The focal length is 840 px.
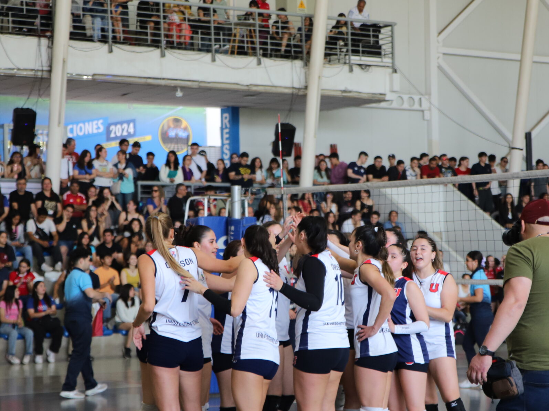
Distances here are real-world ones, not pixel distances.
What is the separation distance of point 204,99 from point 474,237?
7575 mm

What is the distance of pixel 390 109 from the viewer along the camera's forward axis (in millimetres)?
24197

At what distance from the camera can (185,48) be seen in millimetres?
19352

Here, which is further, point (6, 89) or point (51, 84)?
point (6, 89)

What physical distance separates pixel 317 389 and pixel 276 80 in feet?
50.3

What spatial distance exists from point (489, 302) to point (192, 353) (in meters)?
5.83

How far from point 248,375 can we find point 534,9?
1747 centimetres

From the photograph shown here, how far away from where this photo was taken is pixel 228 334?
6.19 metres

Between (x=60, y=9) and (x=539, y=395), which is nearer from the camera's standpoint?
(x=539, y=395)

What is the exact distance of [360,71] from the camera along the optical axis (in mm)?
21131

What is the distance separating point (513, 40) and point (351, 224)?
41.1ft

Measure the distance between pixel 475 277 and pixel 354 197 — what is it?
7.40 meters

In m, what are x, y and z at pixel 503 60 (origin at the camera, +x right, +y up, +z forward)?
(7.00, 4.45, 25.70)

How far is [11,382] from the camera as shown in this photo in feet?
38.3

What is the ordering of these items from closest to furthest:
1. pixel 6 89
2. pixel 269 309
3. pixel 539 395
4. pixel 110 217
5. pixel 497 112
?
1. pixel 539 395
2. pixel 269 309
3. pixel 110 217
4. pixel 6 89
5. pixel 497 112

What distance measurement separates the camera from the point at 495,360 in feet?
13.7

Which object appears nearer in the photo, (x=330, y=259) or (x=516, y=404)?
(x=516, y=404)

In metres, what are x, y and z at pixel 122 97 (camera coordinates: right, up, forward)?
(-3.80, 2.71, 21.03)

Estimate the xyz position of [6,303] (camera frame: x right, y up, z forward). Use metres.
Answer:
(-4.47, -1.64, 14.06)

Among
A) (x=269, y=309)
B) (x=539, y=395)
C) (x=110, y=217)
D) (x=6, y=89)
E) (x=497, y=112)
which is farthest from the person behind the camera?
(x=497, y=112)

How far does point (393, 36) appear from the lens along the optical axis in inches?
896

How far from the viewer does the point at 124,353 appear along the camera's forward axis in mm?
15028

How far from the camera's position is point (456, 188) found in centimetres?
2122
